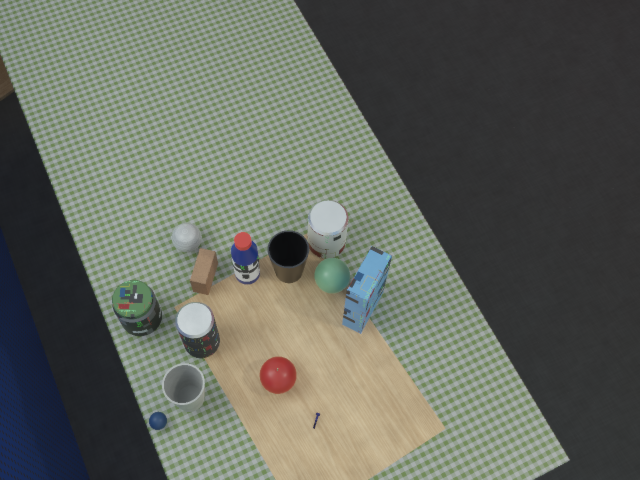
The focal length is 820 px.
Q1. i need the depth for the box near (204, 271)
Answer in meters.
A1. roughly 1.50m

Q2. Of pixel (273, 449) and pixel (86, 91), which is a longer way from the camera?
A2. pixel (86, 91)

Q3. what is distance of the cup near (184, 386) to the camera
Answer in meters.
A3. roughly 1.46m

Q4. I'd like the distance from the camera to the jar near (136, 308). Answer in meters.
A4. roughly 1.42m

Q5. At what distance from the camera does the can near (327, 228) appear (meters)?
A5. roughly 1.48m

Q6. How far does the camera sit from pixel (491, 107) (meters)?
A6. roughly 2.71m

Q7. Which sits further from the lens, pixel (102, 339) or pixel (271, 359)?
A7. pixel (102, 339)

